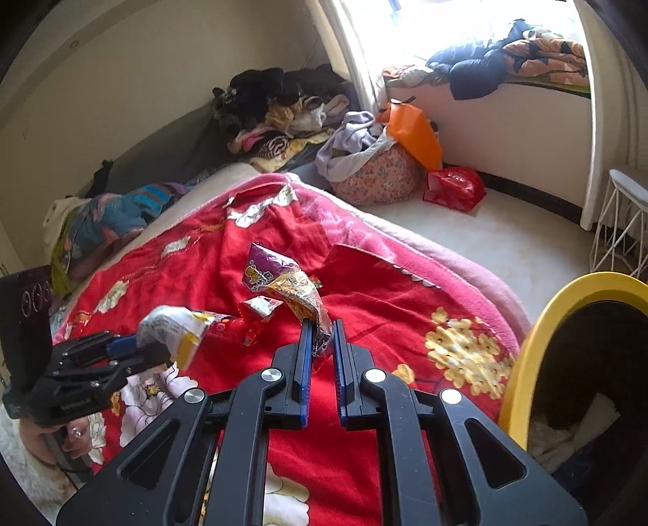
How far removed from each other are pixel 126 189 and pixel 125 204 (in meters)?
0.743

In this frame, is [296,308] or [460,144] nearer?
[296,308]

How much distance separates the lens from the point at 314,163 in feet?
5.201

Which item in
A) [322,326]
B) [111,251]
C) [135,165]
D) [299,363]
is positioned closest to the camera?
[299,363]

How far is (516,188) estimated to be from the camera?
3.351 ft

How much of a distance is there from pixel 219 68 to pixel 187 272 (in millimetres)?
2366

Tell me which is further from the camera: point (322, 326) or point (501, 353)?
point (501, 353)

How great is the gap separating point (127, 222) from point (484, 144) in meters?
2.067

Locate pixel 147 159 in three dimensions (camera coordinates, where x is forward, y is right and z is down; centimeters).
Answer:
(160.4, -151.2, -91.3)

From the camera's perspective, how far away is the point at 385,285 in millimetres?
246

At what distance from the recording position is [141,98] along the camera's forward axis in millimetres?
1440

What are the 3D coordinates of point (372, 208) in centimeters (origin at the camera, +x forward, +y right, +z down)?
(142.0, 29.6, -33.5)

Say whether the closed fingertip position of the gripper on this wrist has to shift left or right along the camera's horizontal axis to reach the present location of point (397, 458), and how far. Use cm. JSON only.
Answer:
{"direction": "right", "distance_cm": 1.7}

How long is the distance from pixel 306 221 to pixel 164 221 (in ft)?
3.698

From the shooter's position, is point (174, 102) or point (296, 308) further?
point (174, 102)

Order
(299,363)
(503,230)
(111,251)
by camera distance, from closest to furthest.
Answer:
(299,363) → (503,230) → (111,251)

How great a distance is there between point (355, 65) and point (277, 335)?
1774 millimetres

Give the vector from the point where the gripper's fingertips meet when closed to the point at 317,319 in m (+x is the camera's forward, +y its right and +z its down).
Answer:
(-0.013, -0.003, -0.011)

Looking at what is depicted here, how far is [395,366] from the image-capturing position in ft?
0.576

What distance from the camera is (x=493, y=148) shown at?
101.5cm

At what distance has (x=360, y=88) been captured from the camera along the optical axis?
4.543ft

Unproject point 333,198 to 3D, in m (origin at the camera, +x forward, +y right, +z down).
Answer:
(0.496, 0.023, -0.136)

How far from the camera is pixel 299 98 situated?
139.3 centimetres

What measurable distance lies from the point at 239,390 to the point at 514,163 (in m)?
1.494

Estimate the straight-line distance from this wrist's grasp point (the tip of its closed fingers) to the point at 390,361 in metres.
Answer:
0.083

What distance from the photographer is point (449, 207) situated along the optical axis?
1189 millimetres

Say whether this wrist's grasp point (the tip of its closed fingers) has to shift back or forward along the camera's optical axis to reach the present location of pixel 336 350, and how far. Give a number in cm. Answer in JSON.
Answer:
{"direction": "back", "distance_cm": 3.5}
